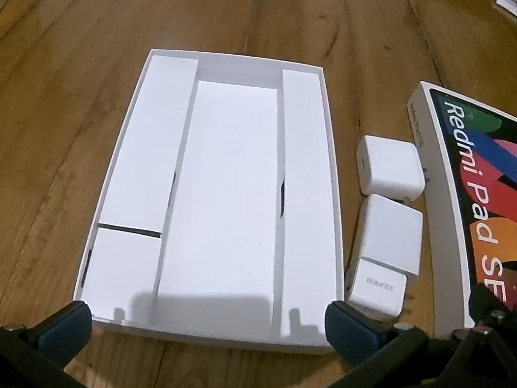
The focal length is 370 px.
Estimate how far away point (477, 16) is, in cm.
53.2
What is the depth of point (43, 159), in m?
0.313
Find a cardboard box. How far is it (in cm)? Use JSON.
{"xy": [216, 240], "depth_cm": 27.7}
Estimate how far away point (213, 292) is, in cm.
25.8
